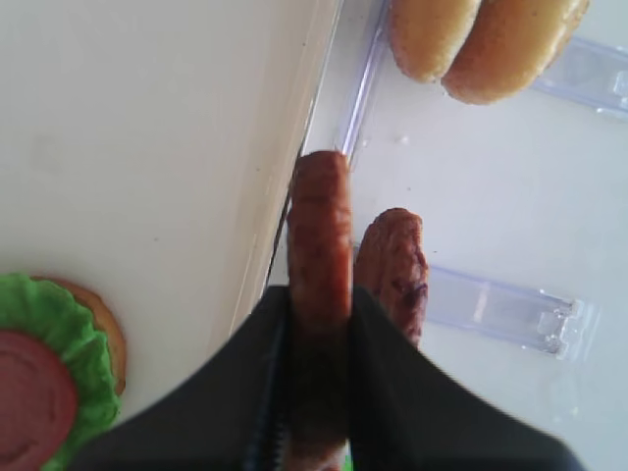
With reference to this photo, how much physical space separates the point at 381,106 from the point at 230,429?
0.227 metres

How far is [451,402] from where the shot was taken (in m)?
0.069

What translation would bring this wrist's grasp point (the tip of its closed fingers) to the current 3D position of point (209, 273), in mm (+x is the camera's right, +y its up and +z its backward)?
(-60, -5, -146)

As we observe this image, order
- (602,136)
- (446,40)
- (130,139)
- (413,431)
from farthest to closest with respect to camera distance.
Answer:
(602,136) > (130,139) > (446,40) > (413,431)

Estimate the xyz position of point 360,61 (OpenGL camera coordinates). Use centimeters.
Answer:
(2.4, 8.6, -26.0)

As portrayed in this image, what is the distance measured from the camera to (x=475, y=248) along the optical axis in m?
0.281

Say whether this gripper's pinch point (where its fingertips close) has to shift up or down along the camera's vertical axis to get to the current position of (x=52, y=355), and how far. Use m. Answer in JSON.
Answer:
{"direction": "down", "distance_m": 0.043}

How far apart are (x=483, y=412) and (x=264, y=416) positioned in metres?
0.030

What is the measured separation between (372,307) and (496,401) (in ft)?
0.767

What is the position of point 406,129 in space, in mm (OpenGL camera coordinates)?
(50, 51, -268)

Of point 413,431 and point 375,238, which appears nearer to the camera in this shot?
point 413,431

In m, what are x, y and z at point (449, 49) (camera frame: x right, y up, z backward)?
(0.051, 0.065, -0.184)

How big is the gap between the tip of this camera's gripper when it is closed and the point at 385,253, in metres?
0.085

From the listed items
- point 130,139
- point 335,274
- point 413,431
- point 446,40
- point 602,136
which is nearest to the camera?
point 413,431

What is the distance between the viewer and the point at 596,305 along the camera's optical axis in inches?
11.49

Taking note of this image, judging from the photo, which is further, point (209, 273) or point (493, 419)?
point (209, 273)

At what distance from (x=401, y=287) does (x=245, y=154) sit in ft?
0.401

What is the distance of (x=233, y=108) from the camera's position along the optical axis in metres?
0.257

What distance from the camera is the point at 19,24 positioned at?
24.3cm

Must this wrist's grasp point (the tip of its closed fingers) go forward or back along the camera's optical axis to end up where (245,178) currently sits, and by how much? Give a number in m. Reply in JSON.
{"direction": "forward", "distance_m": 0.141}

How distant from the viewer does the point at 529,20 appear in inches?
7.12

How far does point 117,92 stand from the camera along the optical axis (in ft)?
0.824

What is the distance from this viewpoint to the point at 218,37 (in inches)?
9.90

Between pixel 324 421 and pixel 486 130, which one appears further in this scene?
pixel 486 130

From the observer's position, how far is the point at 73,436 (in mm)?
253

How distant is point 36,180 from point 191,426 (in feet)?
0.780
